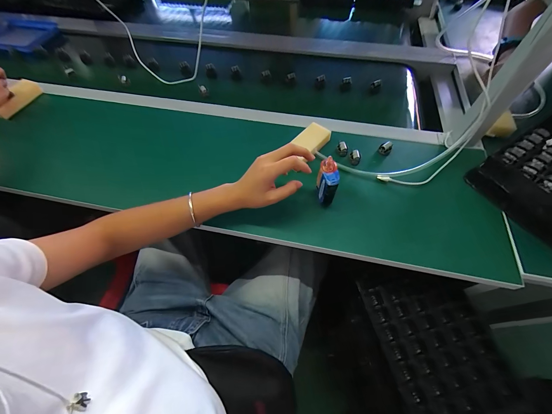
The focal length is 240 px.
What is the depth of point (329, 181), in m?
0.42
